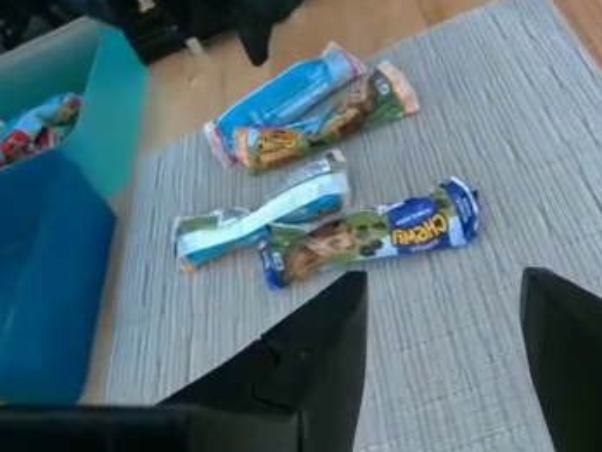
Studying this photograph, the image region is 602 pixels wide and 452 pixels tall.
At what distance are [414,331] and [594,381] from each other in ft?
0.762

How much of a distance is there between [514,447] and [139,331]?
251 mm

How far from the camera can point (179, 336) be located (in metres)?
0.373

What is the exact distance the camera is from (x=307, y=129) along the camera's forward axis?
0.404 metres

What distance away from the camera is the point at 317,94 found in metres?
0.427

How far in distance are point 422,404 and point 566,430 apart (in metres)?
0.205

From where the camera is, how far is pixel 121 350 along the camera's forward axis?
38.8 cm

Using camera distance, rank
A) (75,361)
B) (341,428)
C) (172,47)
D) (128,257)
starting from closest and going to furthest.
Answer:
(341,428) → (75,361) → (128,257) → (172,47)

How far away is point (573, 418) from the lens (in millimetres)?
76

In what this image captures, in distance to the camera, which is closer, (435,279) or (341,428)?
(341,428)

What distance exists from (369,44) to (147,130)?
0.713ft

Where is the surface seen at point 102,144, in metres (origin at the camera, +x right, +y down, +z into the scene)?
(-0.161, -0.068, 0.484)

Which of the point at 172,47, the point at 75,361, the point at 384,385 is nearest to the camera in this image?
the point at 384,385

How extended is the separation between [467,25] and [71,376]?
37.4cm

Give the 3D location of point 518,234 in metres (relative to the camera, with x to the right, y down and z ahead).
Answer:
(0.121, 0.005, 0.299)

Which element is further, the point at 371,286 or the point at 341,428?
the point at 371,286

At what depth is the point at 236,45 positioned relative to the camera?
550 mm

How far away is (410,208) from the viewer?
31.4 cm

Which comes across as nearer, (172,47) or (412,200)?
(412,200)

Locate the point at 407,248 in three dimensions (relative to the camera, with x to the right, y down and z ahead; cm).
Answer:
(6.1, 1.3, 31.3)

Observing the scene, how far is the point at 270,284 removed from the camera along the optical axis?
1.149 feet

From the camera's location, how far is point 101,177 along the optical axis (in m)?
0.473

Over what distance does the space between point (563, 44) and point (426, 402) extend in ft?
0.851
